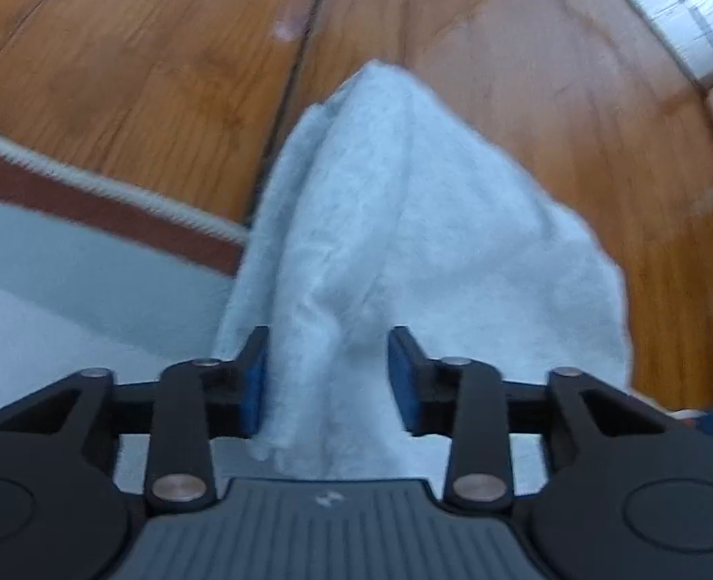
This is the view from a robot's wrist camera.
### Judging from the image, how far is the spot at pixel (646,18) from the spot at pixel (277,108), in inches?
48.9 inches.

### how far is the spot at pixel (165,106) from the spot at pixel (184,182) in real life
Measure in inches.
1.8 inches.

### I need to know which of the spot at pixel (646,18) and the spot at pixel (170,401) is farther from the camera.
The spot at pixel (646,18).

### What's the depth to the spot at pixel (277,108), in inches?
11.4 inches.

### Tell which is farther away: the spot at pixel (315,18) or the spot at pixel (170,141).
The spot at pixel (315,18).

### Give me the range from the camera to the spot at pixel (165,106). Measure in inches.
9.8 inches.

